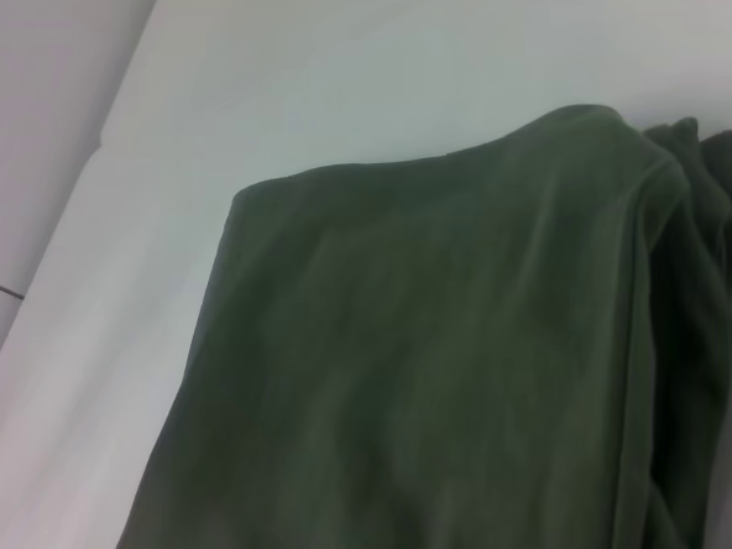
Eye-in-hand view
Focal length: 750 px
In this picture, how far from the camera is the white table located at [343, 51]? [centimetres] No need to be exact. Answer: Maybe 46cm.
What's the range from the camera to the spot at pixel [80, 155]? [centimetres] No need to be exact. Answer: It's 78cm away.
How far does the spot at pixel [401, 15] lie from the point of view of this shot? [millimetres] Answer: Looks like 424mm.
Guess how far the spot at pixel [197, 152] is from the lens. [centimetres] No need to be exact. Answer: 56cm from the camera.
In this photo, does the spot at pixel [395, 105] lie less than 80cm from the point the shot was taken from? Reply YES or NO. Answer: YES
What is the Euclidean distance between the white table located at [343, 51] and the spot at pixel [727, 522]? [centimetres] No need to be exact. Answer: That's roughly 35cm.
